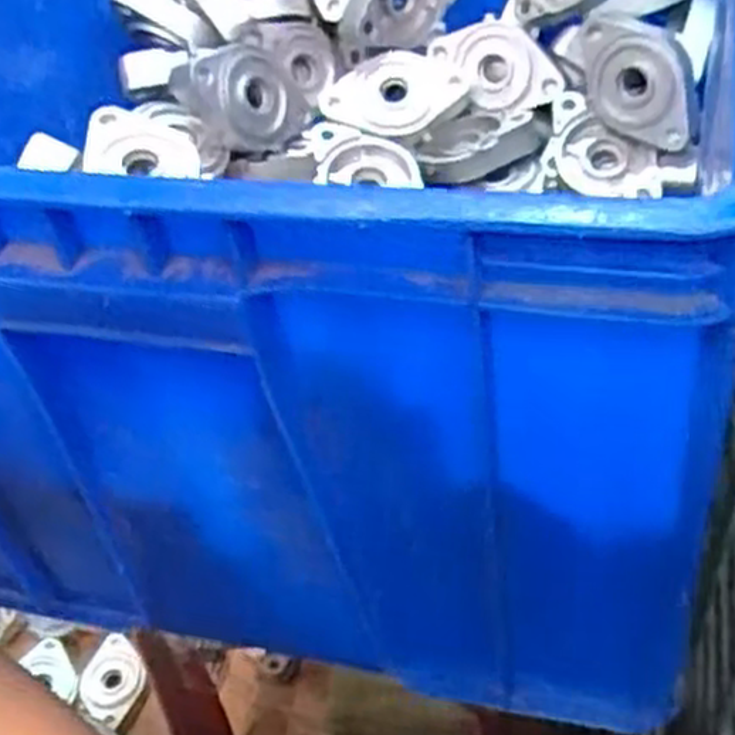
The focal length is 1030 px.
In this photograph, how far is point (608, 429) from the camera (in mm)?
346

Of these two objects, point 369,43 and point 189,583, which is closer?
point 189,583

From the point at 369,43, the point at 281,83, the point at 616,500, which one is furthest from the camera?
the point at 369,43

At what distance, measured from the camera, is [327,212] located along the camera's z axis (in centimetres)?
29.7

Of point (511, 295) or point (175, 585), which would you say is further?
point (175, 585)

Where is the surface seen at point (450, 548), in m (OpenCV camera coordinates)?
(0.033, 0.073, 0.415)

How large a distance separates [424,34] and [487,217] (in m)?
0.499

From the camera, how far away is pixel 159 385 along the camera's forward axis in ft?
1.309

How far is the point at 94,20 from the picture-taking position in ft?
2.110

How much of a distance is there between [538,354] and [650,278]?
4.9 centimetres

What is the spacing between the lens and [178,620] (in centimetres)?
52.1

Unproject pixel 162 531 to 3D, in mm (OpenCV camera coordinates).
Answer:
(-94, 75, 472)

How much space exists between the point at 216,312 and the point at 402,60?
1.421ft

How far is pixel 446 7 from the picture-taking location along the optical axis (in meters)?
0.740

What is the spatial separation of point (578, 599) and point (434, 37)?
0.470 meters

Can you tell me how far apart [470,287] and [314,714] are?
2.454 ft

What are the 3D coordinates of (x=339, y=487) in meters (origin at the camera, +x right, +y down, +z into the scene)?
(-0.011, 0.048, 0.409)

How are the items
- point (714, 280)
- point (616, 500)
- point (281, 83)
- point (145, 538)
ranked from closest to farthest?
point (714, 280) < point (616, 500) < point (145, 538) < point (281, 83)

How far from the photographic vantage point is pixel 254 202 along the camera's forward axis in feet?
0.990

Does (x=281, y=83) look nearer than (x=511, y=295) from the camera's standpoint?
No

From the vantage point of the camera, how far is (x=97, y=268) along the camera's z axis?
0.341 m

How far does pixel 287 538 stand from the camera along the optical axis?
45.7 cm

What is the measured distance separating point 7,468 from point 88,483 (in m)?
0.040
